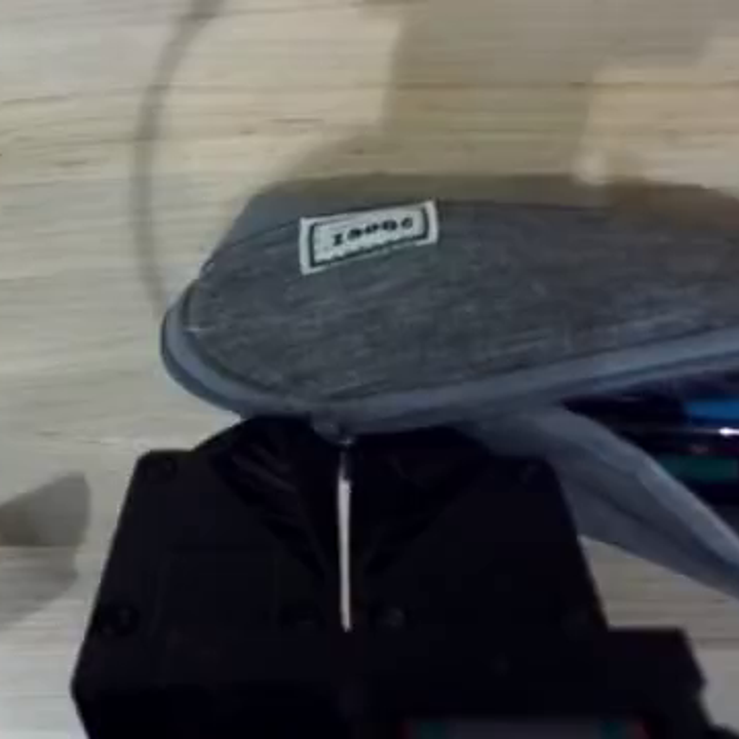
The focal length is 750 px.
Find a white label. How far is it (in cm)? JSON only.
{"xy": [364, 239], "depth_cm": 21.2}
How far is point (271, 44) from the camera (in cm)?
22.5
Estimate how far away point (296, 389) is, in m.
0.189
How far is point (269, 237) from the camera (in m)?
0.223
